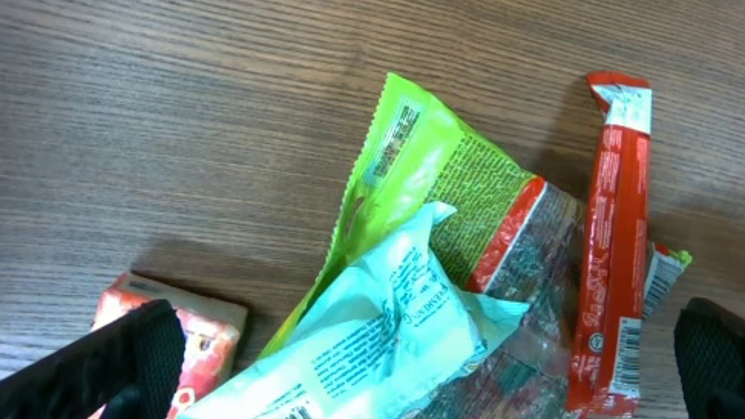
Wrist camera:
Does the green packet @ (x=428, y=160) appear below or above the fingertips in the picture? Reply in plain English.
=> In the picture, the green packet @ (x=428, y=160) is above the fingertips.
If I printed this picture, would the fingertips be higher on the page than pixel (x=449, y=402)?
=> Yes.
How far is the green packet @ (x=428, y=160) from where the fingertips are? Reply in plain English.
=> Close to 12.0 cm.
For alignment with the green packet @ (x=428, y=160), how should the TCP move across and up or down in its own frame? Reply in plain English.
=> Go 0.1 cm left and 2.4 cm down.
